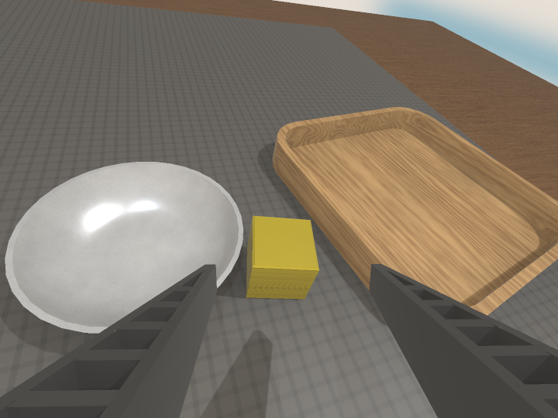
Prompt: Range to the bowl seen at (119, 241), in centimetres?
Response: 20.2 cm

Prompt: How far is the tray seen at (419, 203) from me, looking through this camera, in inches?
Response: 11.5 in

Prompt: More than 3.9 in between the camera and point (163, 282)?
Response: yes

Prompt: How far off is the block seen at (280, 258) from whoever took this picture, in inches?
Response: 6.8 in

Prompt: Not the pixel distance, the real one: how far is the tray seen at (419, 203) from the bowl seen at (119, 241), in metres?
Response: 0.265 m

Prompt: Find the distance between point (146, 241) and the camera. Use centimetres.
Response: 20.6 cm

